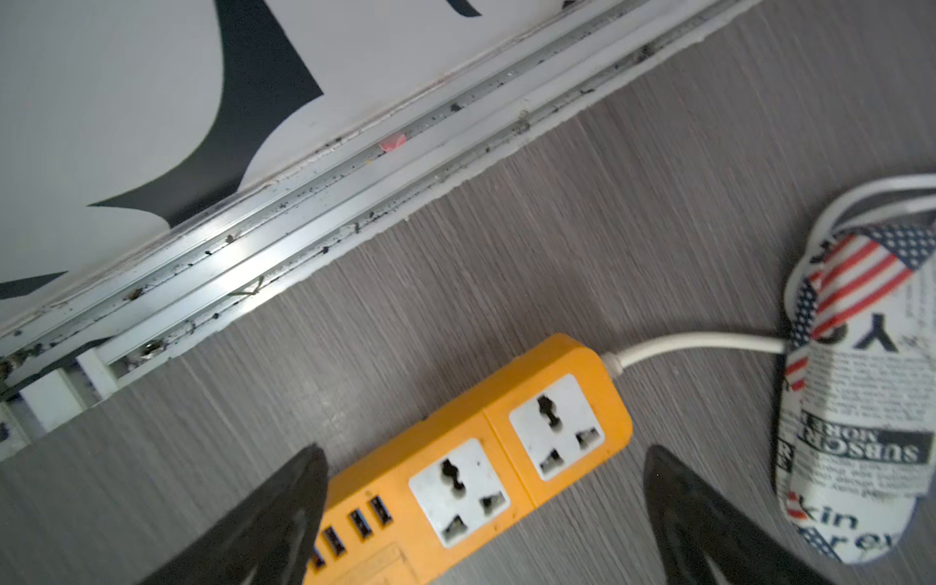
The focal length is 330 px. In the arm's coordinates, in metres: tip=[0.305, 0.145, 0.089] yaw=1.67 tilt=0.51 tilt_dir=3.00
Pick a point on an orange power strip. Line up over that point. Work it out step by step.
Orange power strip: at (457, 420)
Spot straight below the gripper: (464, 418)
Offset right in the image ≈ -0.003 m
Offset up in the image ≈ -0.002 m
Image right, in the arm's axes = (cos(yaw), sin(yaw)) = (cos(1.67), sin(1.67)) = (-0.099, 0.995)
Image up, in the arm's axes = (-sin(yaw), cos(yaw)) = (-0.995, -0.099)
Move = offset right × image right + offset up × image up = -0.003 × (-0.099, 0.995) + (-0.002) × (-0.995, -0.099) = (0.002, -0.003) m
Goal = tip + move = (0.305, 0.145) + (0.002, -0.003) = (0.307, 0.142) m
Distance to move = √(0.002² + (-0.003)²) = 0.004 m
Already lined up (within 0.02 m)? 0.004 < 0.02, so yes
